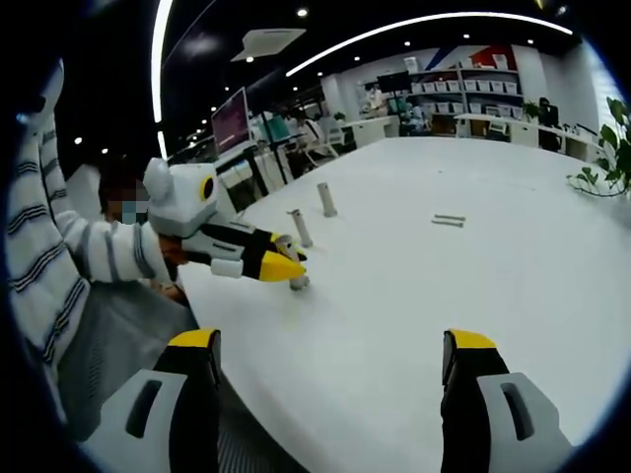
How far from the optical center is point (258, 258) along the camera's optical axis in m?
0.198

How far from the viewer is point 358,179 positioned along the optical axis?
21.46 inches

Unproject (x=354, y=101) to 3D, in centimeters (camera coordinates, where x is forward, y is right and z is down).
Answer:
(474.9, 79.5, -381.7)

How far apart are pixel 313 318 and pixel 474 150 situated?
2.602ft

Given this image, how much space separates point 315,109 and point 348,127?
2.907 metres

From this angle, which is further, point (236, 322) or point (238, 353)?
point (236, 322)

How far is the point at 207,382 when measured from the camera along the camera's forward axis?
57 millimetres

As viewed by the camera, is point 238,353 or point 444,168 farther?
point 444,168

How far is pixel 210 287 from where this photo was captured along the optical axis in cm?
31.4

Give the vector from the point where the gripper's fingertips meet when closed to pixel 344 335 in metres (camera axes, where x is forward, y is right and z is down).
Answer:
(0.060, 0.014, 0.030)

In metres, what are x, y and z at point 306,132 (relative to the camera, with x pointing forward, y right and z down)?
(2.121, -0.216, -1.216)

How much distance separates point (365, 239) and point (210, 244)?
0.212m

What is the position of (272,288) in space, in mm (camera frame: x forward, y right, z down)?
(272, -72, 65)

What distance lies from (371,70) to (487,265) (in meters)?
5.959

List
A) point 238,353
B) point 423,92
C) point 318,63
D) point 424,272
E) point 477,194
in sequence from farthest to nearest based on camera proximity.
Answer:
point 318,63 → point 423,92 → point 477,194 → point 424,272 → point 238,353

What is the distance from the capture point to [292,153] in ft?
7.519

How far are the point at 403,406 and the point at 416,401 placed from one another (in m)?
0.010

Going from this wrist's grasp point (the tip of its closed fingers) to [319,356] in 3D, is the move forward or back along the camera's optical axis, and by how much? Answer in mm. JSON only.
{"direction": "forward", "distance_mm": 47}

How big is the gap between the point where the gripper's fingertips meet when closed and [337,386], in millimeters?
63

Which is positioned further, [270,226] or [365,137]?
[365,137]

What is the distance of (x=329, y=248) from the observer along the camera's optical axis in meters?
0.314

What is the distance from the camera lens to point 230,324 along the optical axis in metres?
0.232

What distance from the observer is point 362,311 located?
20.4 centimetres

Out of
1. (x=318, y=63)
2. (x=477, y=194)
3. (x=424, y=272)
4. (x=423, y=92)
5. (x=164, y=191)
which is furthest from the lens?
(x=318, y=63)

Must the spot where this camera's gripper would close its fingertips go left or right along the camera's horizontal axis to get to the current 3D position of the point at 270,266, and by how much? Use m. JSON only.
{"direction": "left", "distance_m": 0.058}

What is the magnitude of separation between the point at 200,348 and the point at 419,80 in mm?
5624

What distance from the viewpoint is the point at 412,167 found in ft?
1.760
